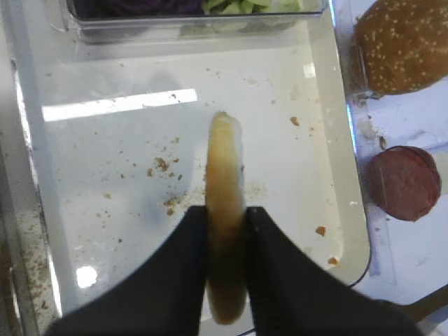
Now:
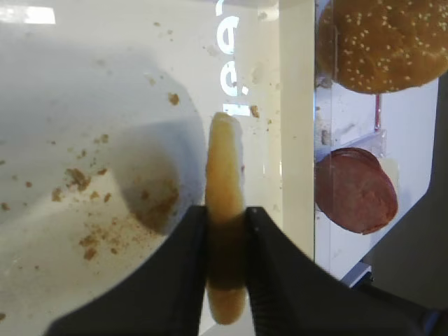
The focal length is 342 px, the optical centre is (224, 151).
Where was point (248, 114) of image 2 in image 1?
[288, 123]
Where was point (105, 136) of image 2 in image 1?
[177, 138]
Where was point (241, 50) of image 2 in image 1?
[277, 77]
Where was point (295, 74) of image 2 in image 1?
[328, 89]
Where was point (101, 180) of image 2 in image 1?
[175, 166]
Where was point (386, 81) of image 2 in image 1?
[406, 80]
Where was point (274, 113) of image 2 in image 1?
[316, 122]
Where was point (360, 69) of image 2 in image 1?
[383, 75]
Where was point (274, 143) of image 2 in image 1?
[319, 146]
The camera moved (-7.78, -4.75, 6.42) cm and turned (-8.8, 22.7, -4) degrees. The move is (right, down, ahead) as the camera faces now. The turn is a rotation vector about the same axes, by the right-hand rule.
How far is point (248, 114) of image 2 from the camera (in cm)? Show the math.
Match in image 1: (288, 123)
Lens distortion: small
Corrected for the turn = (288, 123) rotated by (8.8, -22.7, 4) degrees = (154, 68)
Parallax in x = 154 - 248 = -94 px
Pixels from centre = 154 - 224 = -70 px
Depth = (focal length × move right - pixels from centre × move ahead) / parallax = (342 × (-7.78) - (-70) × 6.42) / (-94) = (-2660.76 - (-449.4)) / (-94) = -2211.36 / (-94) = 23.5 cm
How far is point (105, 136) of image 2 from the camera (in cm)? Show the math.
Match in image 1: (177, 138)
Lens distortion: small
Corrected for the turn = (177, 138) rotated by (8.8, -22.7, 4) degrees = (23, 69)
Parallax in x = 23 - 105 = -82 px
Pixels from centre = 23 - 224 = -201 px
Depth = (focal length × move right - pixels from centre × move ahead) / parallax = (342 × (-7.78) - (-201) × 6.42) / (-82) = (-2660.76 - (-1290.42)) / (-82) = -1370.34 / (-82) = 16.7 cm
